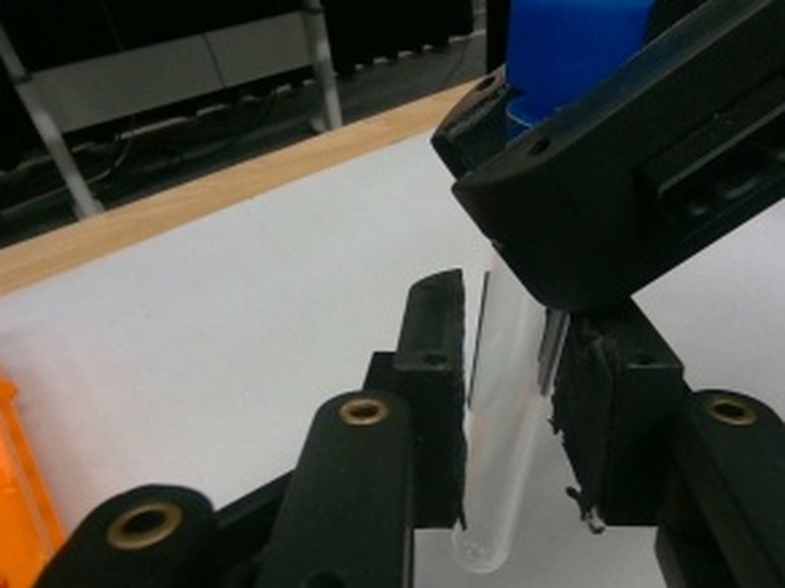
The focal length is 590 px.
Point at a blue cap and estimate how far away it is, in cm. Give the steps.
Position in the image: (576, 25)
Endpoints: (506, 52), (635, 52)
Size in the image = 635 − 506 = 129 px
Real size ≈ 1.4 cm
Distance = focal length × real size / size in the image = 590 × 1.4 / 129 = 6.4 cm
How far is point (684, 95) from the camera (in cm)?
6.3
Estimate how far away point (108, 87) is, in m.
1.475
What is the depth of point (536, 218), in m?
0.062
